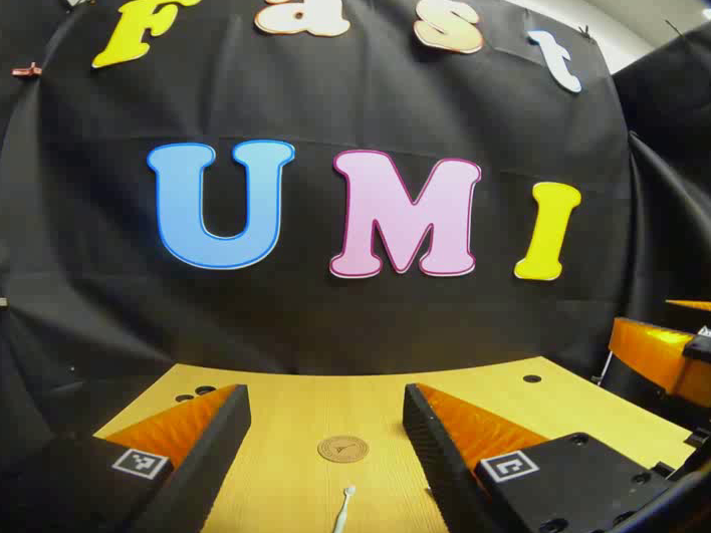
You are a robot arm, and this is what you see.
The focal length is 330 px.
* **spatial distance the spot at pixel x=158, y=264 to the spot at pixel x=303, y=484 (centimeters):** 59.8
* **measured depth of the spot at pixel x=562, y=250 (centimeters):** 79.6
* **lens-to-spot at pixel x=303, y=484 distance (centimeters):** 38.9
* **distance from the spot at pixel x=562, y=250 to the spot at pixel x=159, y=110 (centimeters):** 113.7
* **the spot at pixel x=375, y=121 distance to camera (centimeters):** 67.3
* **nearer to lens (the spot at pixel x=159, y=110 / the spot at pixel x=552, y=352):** spot at pixel x=159, y=110
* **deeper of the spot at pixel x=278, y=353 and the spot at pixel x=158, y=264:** spot at pixel x=278, y=353
